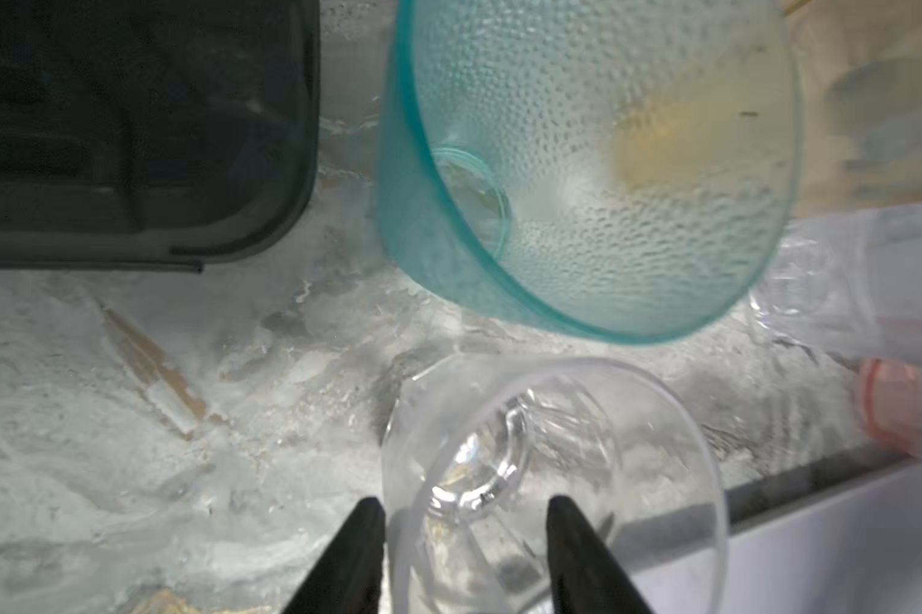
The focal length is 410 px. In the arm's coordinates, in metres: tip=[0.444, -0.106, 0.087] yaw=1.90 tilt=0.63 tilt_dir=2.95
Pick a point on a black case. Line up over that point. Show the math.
Black case: at (108, 91)
Where the gripper would land: (407, 436)
Gap right in the picture ~ -0.075 m
Gap up in the picture ~ 0.087 m
Picture right, in the arm's axes = (cos(yaw), sin(yaw)) = (cos(1.90), sin(1.90)) = (-0.323, 0.946)
Picture up, in the arm's axes = (-sin(yaw), cos(yaw)) = (-0.946, -0.323)
Move = gap right * picture right + gap up * picture up = -0.075 * (-0.323, 0.946) + 0.087 * (-0.946, -0.323) = (-0.058, -0.099) m
New position = tip + move = (0.444, -0.106) + (-0.058, -0.099) = (0.386, -0.205) m
Length of the move = sqrt((-0.058)**2 + (-0.099)**2) = 0.115 m
Lined up before moving (within 0.02 m)? 0.115 >= 0.02, so no
